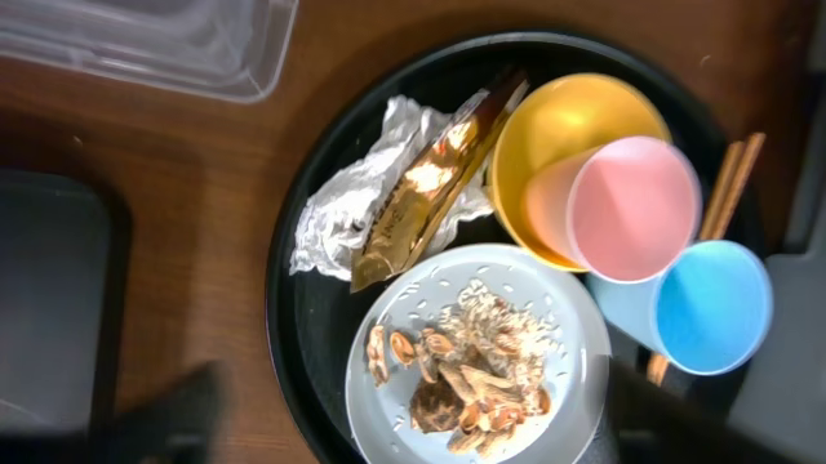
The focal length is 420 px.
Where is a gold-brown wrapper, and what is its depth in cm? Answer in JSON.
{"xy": [443, 168], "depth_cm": 26.1}
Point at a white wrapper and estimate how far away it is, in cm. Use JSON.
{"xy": [342, 206], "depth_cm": 25.7}
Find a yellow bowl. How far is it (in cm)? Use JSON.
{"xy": [586, 110], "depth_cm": 28.3}
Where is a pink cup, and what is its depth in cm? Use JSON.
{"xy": [612, 199], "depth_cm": 23.2}
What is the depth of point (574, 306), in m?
0.304
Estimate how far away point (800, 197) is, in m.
0.337
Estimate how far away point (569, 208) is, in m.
0.209
